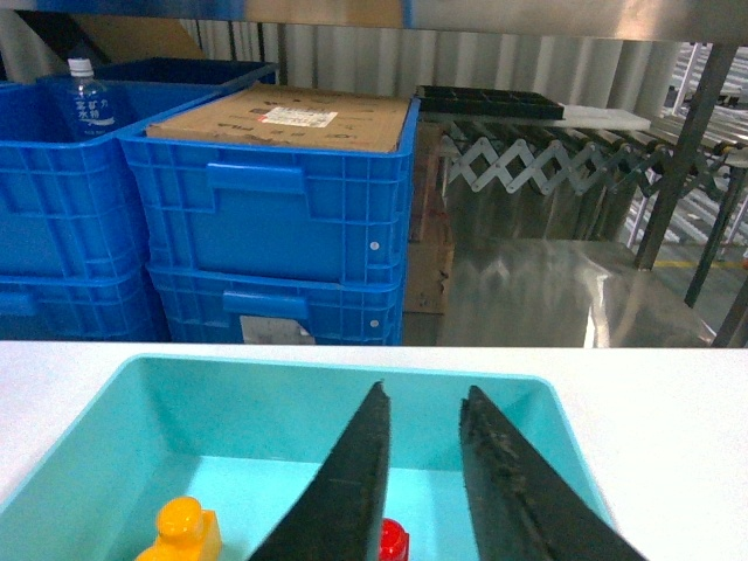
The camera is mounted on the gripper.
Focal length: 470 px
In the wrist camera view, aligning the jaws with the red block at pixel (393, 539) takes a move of 0 cm left and 18 cm down.
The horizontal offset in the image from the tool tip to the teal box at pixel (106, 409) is 20 cm left.
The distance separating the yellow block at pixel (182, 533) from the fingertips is 24 cm.
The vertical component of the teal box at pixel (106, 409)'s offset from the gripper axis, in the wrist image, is 16 cm down.
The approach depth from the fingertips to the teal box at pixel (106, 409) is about 15 cm.
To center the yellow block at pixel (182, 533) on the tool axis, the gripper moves 13 cm left and 19 cm down.
